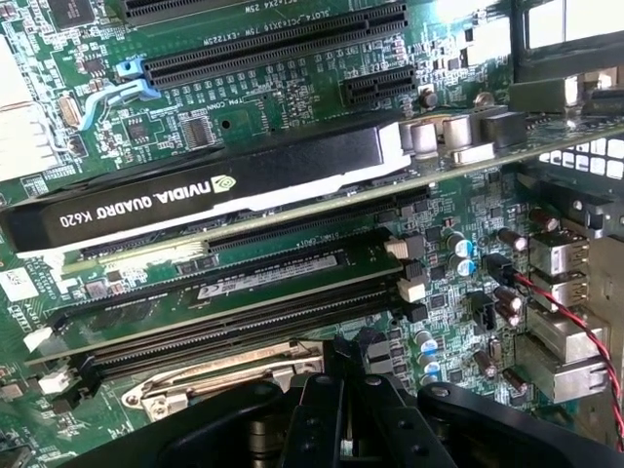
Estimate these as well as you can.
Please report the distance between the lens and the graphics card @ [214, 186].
In this image, the depth of the graphics card @ [214, 186] is roughly 7.8 cm.

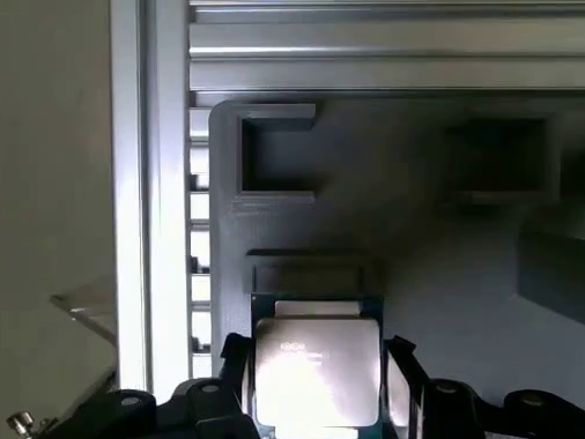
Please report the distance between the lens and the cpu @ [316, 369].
In this image, the depth of the cpu @ [316, 369] is roughly 13.8 cm.

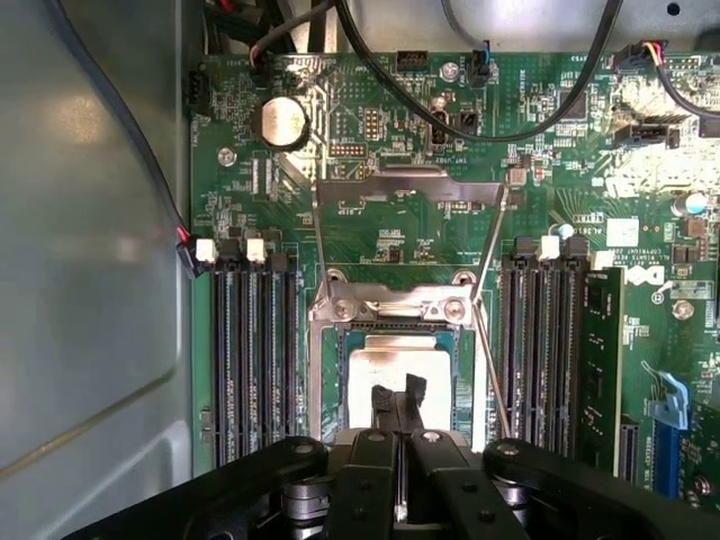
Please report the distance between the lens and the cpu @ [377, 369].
In this image, the depth of the cpu @ [377, 369] is roughly 18.4 cm.

